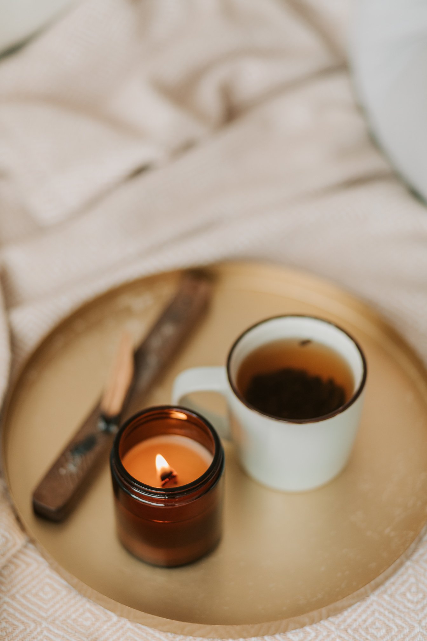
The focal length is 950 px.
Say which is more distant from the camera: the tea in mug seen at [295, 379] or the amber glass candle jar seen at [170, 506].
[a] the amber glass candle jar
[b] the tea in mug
b
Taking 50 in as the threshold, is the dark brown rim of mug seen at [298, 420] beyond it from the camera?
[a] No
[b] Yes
a
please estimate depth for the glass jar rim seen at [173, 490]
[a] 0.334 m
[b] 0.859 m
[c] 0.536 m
c
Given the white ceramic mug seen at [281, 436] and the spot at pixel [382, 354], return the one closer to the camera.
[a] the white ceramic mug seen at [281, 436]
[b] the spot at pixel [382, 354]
a
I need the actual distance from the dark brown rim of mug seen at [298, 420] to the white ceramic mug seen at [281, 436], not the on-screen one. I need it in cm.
2.0 cm.
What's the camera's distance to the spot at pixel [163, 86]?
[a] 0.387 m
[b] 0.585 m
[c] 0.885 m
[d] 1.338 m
c
